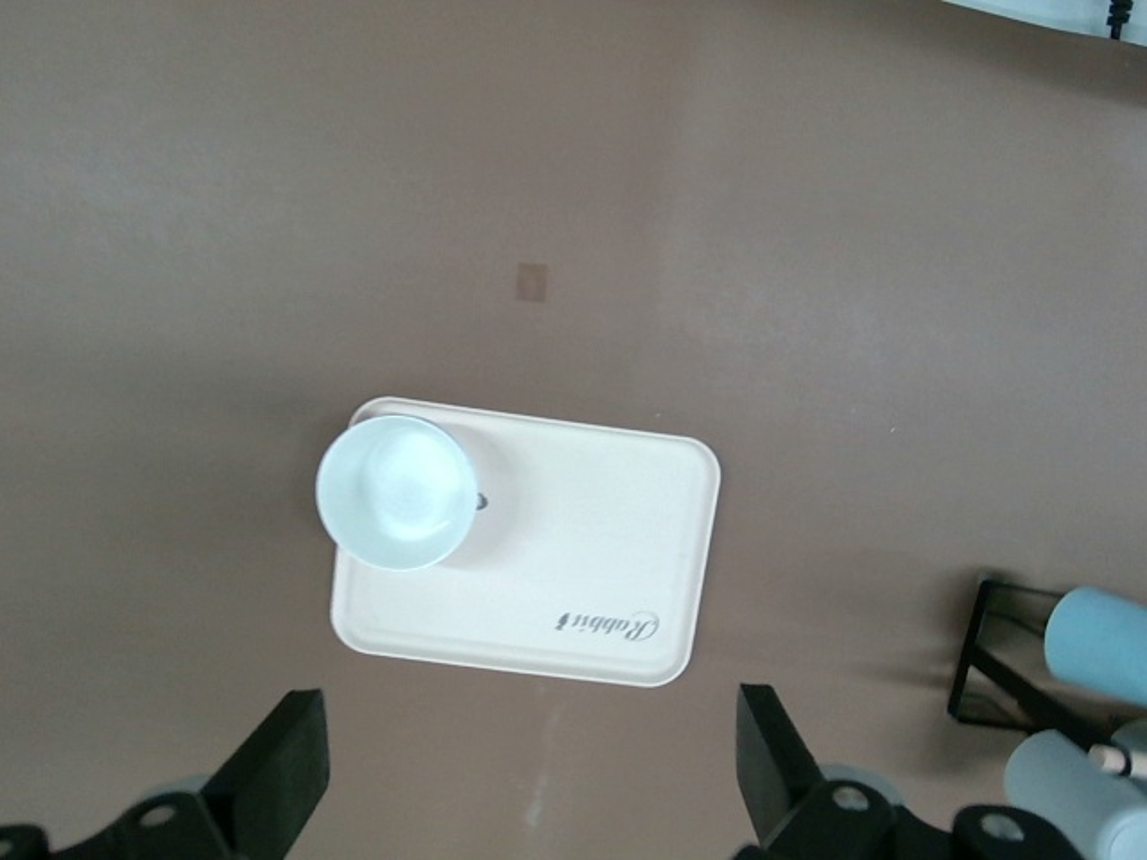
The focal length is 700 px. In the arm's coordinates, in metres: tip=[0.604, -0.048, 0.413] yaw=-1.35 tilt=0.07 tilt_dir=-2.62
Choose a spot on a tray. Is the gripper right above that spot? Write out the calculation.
Tray: at (574, 574)
Where the gripper would land: (556, 436)
Gap right in the image ≈ 0.012 m
Gap up in the image ≈ -0.119 m
Image right, in the arm's axes = (cos(yaw), sin(yaw)) = (cos(-1.35), sin(-1.35)) = (0.219, -0.976)
Image up, in the arm's axes = (-sin(yaw), cos(yaw)) = (0.976, 0.219)
Move = gap right × image right + gap up × image up = 0.012 × (0.219, -0.976) + (-0.119) × (0.976, 0.219) = (-0.114, -0.038) m
Target = tip + move = (0.604, -0.048) + (-0.114, -0.038) = (0.490, -0.086) m
Distance to move = √((-0.114)² + (-0.038)²) = 0.120 m
Lined up (within 0.02 m)? 0.120 ≥ 0.02, so no
